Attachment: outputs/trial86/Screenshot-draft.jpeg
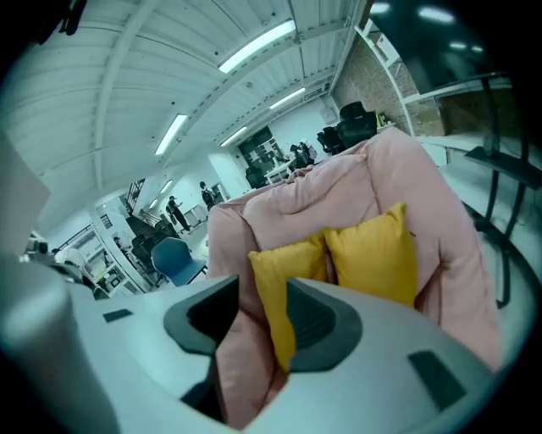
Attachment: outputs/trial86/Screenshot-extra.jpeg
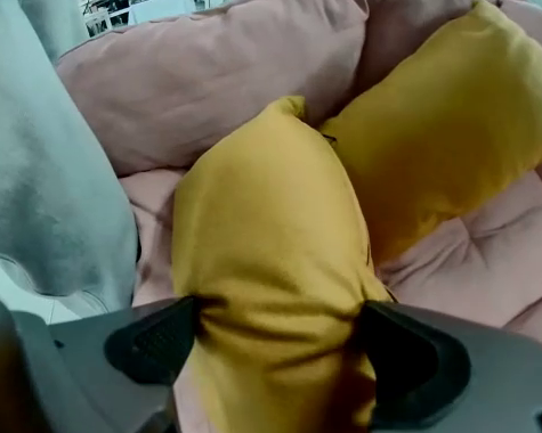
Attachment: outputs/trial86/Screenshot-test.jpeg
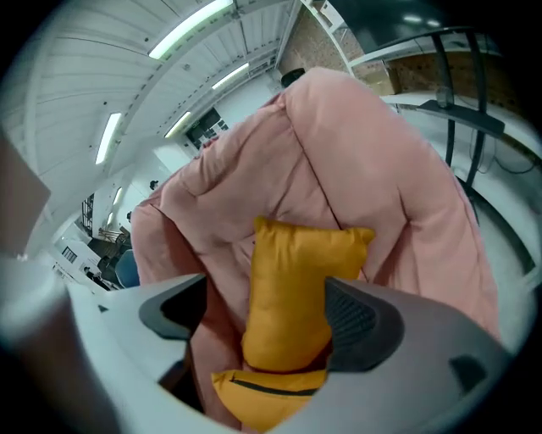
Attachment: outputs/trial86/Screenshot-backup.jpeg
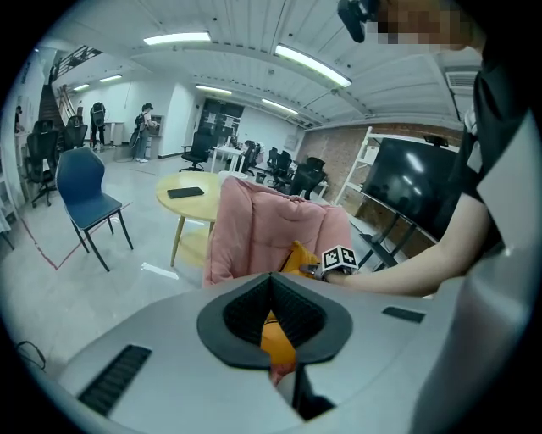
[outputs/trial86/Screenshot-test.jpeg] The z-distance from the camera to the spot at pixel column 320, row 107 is 145 mm.
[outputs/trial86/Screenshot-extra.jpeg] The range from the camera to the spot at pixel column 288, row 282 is 78 mm.
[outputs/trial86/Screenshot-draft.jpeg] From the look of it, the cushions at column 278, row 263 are 271 mm from the camera.
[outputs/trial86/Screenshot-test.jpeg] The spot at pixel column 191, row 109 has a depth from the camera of 2927 mm.
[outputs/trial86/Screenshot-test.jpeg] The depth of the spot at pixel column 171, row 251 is 278 mm.
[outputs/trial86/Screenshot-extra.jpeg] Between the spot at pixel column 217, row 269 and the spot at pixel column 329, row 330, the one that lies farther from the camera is the spot at pixel column 217, row 269.
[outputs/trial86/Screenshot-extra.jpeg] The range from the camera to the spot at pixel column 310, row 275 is 78 mm.
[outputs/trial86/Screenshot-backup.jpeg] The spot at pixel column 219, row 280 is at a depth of 315 mm.
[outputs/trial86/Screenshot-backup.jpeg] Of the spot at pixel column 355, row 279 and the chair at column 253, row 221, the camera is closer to the spot at pixel column 355, row 279.
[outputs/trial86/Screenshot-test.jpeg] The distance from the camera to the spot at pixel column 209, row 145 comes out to 235 mm.
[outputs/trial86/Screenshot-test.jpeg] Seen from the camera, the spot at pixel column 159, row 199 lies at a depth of 285 mm.
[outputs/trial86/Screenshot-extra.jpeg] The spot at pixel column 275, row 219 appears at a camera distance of 88 mm.
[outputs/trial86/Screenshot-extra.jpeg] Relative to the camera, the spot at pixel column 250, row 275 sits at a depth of 85 mm.
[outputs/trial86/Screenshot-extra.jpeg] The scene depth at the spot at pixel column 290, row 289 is 77 mm.
